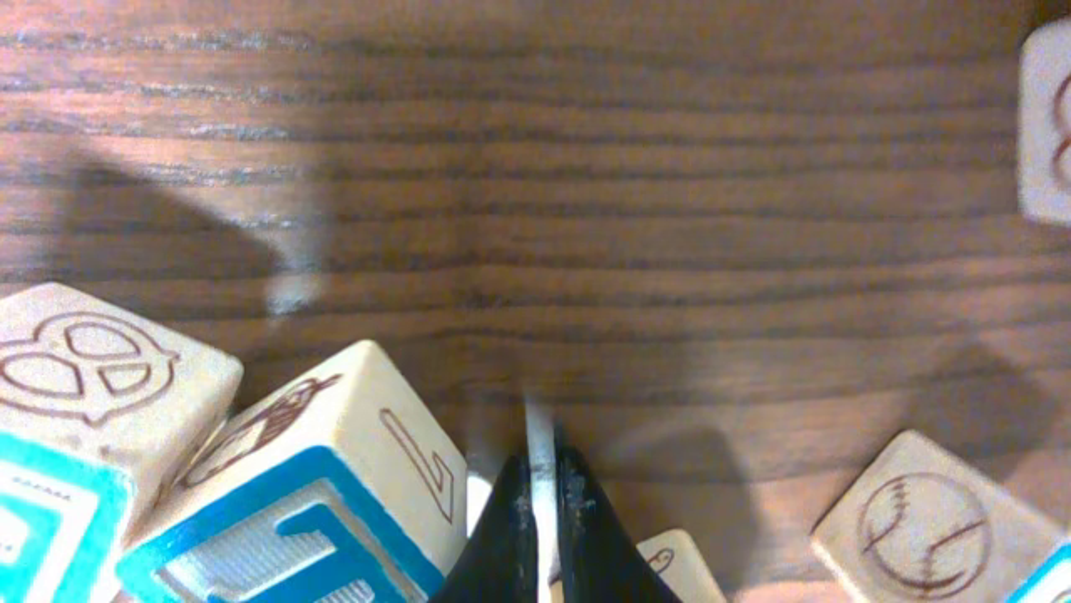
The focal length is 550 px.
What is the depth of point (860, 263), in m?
0.092
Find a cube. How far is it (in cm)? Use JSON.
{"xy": [310, 513], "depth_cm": 6.1}
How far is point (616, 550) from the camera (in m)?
0.063
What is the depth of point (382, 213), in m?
0.080
